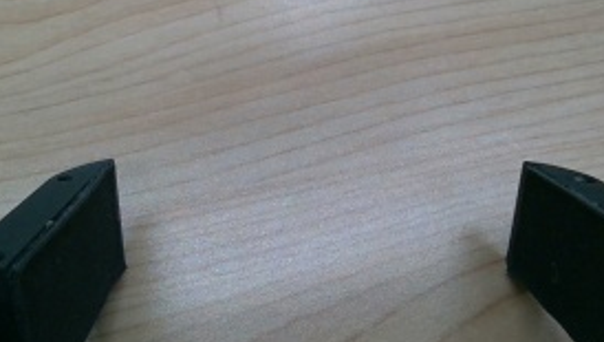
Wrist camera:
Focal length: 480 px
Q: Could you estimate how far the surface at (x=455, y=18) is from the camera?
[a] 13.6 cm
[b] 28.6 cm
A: a
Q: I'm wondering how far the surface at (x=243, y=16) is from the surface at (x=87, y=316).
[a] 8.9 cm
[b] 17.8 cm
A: a
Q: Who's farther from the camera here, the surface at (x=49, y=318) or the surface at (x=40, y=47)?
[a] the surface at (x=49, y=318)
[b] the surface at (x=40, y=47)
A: b
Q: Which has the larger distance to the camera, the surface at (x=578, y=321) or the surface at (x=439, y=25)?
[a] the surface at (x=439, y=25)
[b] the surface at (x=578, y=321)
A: a
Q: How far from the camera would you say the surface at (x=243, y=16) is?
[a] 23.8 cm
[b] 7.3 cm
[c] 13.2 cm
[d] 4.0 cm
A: c
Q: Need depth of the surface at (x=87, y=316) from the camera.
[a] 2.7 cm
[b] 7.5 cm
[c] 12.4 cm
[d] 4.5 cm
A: b
